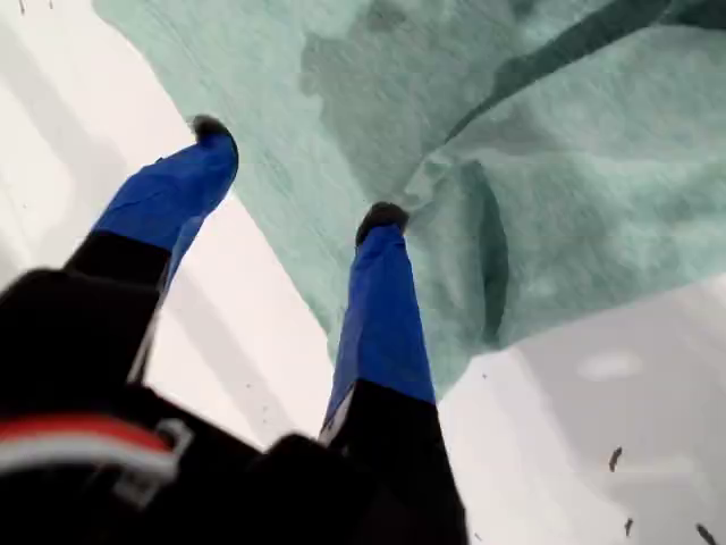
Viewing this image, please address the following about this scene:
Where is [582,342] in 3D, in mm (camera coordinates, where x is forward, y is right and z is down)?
(234, 93, 29)

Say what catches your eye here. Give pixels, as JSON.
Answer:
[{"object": "shirt", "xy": [545, 170]}]

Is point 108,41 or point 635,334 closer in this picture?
point 635,334

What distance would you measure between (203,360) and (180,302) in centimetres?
4.5

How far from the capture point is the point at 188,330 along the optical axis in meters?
0.380

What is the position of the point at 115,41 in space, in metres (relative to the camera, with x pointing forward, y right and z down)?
(0.305, -0.133, -0.126)

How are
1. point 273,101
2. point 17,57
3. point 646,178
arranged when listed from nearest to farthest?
1. point 646,178
2. point 273,101
3. point 17,57

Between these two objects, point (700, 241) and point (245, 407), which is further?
point (245, 407)

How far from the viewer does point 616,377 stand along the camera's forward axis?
0.768 feet

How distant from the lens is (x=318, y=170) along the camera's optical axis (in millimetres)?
263

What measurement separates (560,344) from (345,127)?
133 millimetres

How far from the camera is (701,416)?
8.75 inches

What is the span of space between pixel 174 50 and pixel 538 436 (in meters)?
0.261

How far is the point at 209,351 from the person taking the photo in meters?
0.377

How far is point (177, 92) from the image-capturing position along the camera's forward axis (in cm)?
29.5

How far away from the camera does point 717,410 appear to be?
0.218 meters

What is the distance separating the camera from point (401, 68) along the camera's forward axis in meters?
0.223

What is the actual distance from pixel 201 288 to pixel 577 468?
0.236 m
